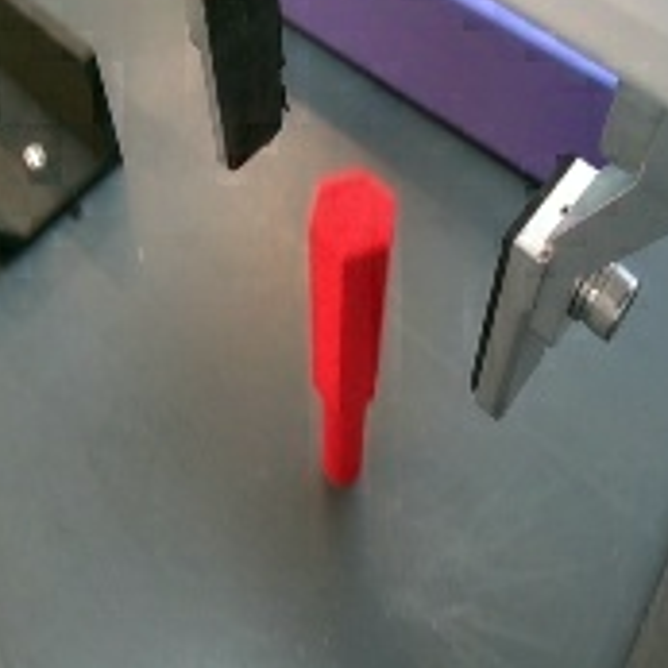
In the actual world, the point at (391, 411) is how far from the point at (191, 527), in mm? about 84 millimeters
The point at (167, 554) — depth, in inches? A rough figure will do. about 8 inches
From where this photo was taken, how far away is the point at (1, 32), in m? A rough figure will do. about 0.31 meters
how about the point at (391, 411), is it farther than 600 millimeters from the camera no
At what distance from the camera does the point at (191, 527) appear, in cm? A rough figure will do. about 22 centimeters
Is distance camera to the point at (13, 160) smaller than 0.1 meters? no
